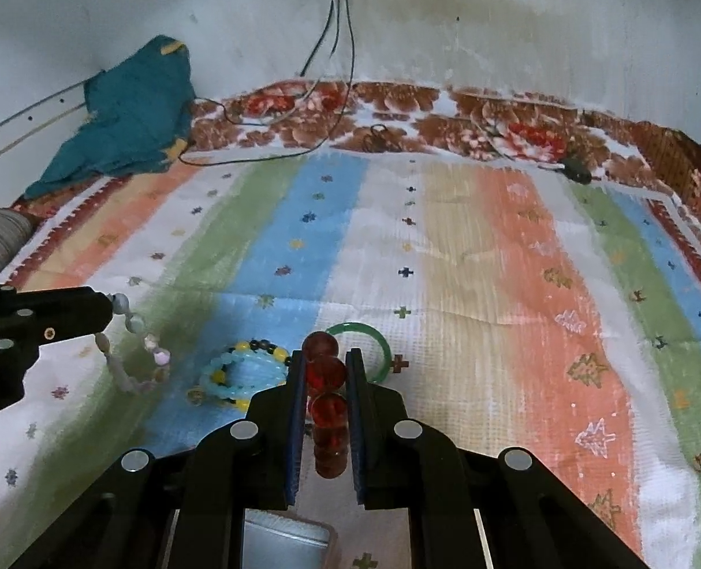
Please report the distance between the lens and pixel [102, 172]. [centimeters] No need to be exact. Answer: Looks like 68 cm.
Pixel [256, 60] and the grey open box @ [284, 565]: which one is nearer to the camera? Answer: the grey open box @ [284, 565]
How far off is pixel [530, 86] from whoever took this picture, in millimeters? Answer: 753 mm, roughly.
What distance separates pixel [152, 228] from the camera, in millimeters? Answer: 490 mm, roughly.
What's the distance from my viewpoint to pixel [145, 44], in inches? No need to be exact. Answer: Looks like 32 in.
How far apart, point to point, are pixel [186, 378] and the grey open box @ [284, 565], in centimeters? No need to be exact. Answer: Just about 19 cm.
